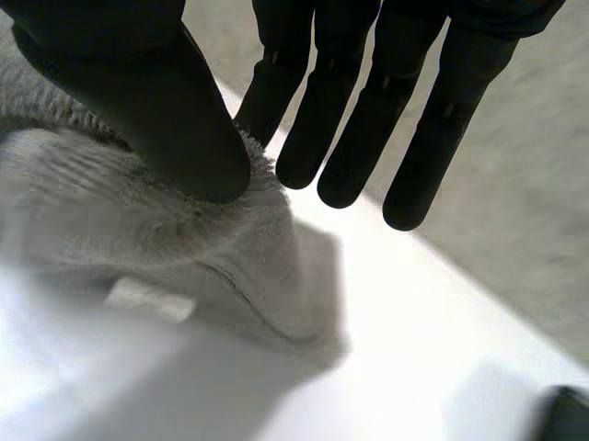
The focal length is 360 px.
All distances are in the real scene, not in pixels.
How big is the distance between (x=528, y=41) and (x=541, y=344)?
0.43 m

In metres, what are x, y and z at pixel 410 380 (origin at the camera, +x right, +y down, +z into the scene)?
(0.103, 0.141, 0.311)

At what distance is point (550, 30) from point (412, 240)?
33.1cm

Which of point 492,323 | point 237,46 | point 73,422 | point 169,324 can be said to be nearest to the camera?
point 73,422

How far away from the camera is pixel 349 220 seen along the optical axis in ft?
1.66

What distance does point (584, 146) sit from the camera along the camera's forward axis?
48.1 cm

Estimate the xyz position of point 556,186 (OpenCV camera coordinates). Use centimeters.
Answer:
(37.7, -4.5, 51.0)

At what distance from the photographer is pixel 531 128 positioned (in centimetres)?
50.5

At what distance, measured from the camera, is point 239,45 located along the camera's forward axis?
710 millimetres

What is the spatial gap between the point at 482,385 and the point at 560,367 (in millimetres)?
229

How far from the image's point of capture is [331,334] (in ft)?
1.00

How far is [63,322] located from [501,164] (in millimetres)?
571

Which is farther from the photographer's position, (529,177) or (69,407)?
(529,177)

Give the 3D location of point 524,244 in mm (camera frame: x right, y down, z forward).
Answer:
(356, 42, 550)

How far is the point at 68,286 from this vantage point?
0.21m

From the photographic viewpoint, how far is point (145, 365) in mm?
204

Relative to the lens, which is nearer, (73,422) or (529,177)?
(73,422)

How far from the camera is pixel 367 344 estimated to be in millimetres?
319

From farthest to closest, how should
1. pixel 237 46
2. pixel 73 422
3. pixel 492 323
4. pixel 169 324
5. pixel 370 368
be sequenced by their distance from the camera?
pixel 237 46
pixel 492 323
pixel 370 368
pixel 169 324
pixel 73 422

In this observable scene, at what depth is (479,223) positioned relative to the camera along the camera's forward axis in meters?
0.57

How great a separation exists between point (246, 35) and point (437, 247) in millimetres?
531

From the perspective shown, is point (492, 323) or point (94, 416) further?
point (492, 323)

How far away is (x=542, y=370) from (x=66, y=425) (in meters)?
0.53
